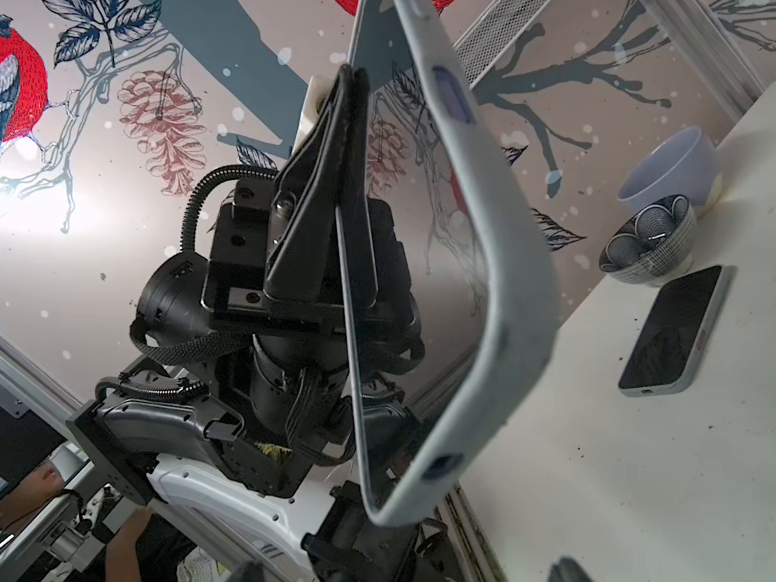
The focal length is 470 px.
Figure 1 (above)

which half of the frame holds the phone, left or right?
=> Right
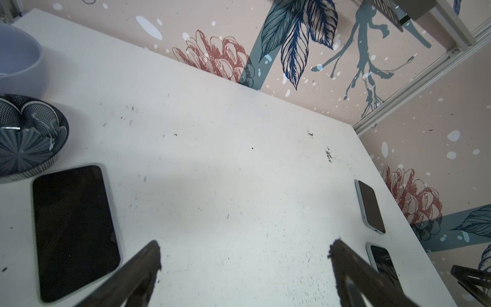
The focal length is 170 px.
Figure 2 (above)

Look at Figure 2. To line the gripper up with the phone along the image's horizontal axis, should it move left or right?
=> Left
